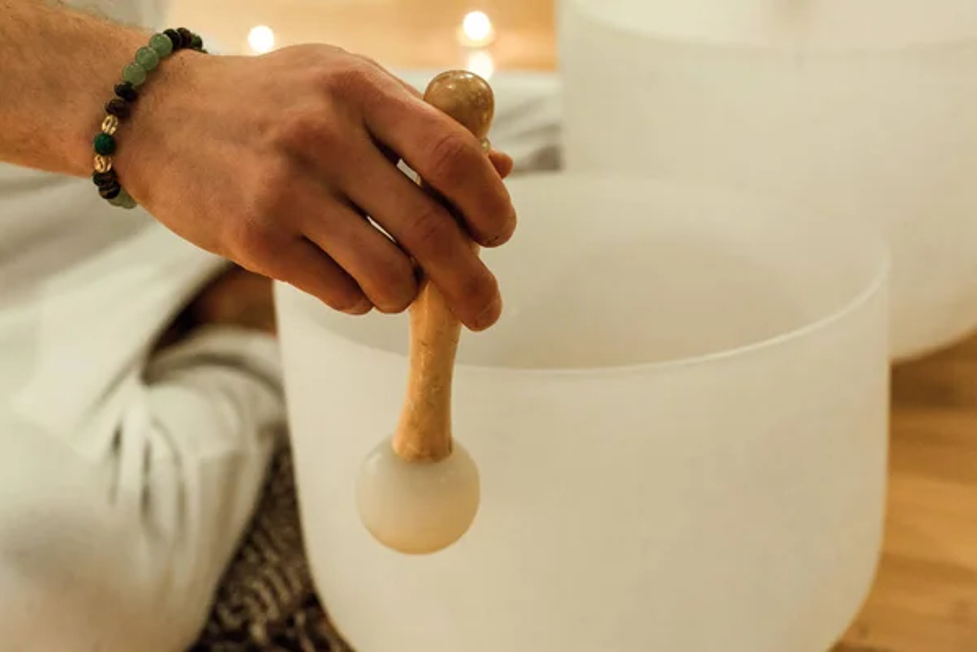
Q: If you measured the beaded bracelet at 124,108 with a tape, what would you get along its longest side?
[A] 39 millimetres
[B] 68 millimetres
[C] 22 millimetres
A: [B] 68 millimetres
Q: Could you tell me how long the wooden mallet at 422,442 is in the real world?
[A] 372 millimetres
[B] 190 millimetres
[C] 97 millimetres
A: [B] 190 millimetres
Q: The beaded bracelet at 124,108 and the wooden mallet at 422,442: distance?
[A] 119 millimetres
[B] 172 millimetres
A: [B] 172 millimetres
